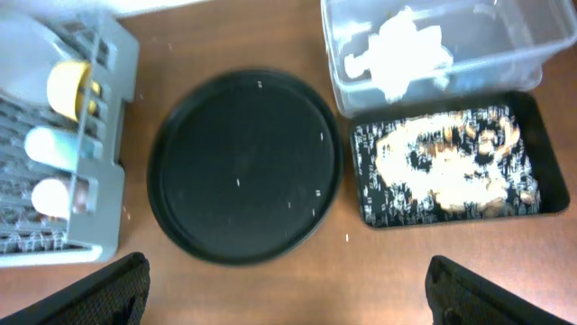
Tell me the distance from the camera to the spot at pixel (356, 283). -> Looks like 43.9 cm.
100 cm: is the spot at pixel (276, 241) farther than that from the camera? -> nope
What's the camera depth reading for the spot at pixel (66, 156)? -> Depth: 50.6 cm.
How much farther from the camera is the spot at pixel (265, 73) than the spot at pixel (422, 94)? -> The spot at pixel (265, 73) is 7.5 cm farther back.
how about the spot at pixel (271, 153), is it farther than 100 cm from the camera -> nope
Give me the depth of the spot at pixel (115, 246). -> I'd estimate 53.9 cm.
